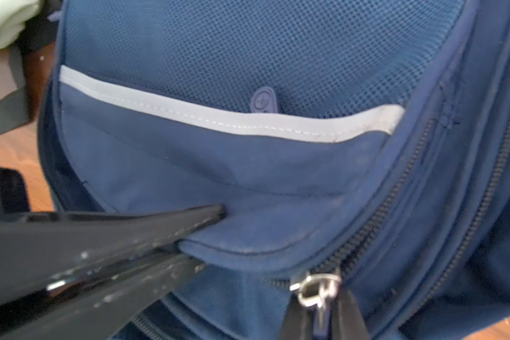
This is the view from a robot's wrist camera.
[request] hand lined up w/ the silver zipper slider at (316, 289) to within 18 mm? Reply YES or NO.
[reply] YES
